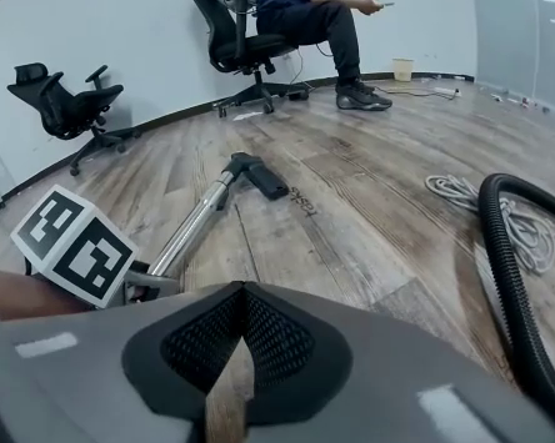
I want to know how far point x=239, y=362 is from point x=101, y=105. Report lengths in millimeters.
The distance is about 1701 mm.
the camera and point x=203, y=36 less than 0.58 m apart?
No
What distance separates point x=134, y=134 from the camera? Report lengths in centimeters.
Depth: 127.7 cm.
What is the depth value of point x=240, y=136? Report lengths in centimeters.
I'd estimate 75.7 cm.
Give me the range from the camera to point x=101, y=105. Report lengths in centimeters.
Depth: 85.1 cm.
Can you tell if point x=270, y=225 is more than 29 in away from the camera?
No
